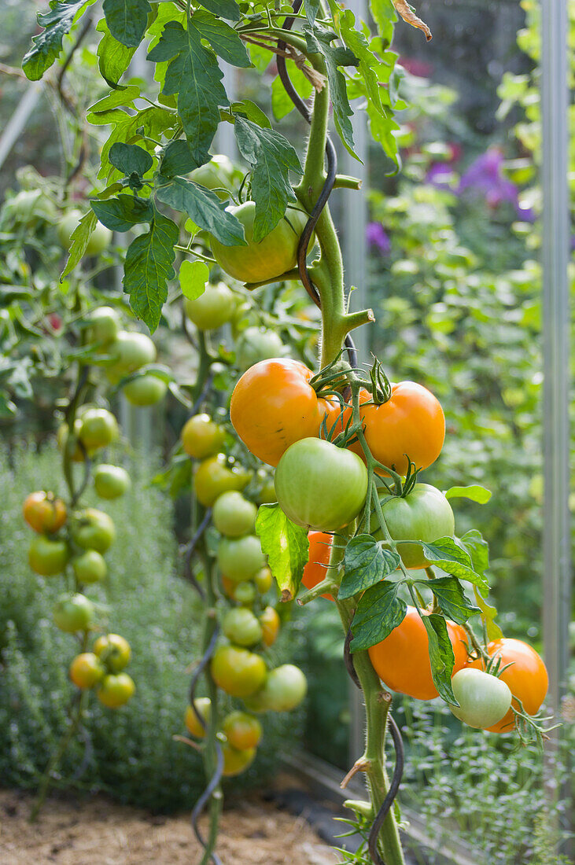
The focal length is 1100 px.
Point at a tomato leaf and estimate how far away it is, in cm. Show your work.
Location: (191, 82)
Edge pixels: (175, 22), (208, 158)
Size in pixels = sqrt((208 - 175)**2 + (158 - 22)**2) = 140 px
Physical size ~ 8.1 cm
Distance from the camera = focal length * physical size / size in pixels = 1100 * 8.1 / 140 = 63.6 cm
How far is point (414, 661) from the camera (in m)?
0.68
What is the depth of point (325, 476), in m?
0.64
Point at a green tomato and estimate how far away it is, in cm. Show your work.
Location: (263, 249)
Edge pixels: (219, 266), (304, 226)
Size in pixels = sqrt((304 - 219)**2 + (266 - 226)**2) = 94 px
Physical size ~ 6.0 cm
Distance from the camera = focal length * physical size / size in pixels = 1100 * 6.0 / 94 = 70.2 cm
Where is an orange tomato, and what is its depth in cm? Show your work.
Location: (399, 426)
Edge pixels: (329, 417), (444, 432)
Size in pixels = sqrt((444 - 329)**2 + (432 - 417)**2) = 116 px
Physical size ~ 7.3 cm
Distance from the camera = focal length * physical size / size in pixels = 1100 * 7.3 / 116 = 69.2 cm
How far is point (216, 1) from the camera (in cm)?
64.4
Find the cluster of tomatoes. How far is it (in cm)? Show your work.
Location: (409, 517)
Edge pixels: (274, 358), (513, 726)
Size in pixels = sqrt((513 - 274)**2 + (726 - 358)**2) = 439 px
Physical size ~ 27.2 cm
Distance from the camera = focal length * physical size / size in pixels = 1100 * 27.2 / 439 = 68.2 cm
